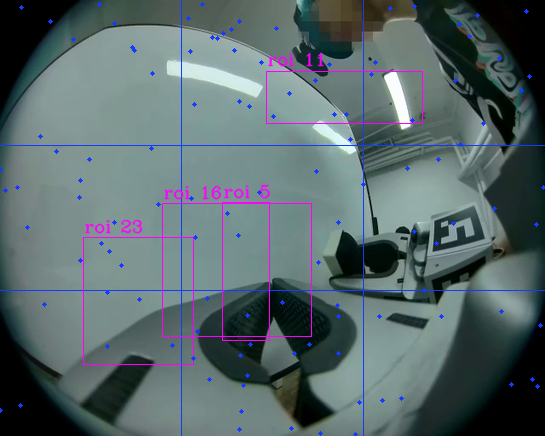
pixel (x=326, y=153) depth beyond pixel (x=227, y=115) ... 0.143 m.
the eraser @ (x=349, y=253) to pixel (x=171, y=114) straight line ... 0.291 m.
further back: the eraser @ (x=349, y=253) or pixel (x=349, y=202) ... Pixel (x=349, y=202).
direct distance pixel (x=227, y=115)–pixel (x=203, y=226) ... 0.162 m.
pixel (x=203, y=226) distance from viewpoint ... 0.122 m.
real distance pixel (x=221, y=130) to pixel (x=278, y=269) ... 0.202 m.
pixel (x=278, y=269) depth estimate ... 0.163 m.
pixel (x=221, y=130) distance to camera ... 0.147 m.
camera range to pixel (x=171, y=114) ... 0.111 m.
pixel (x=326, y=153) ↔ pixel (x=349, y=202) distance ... 0.147 m.
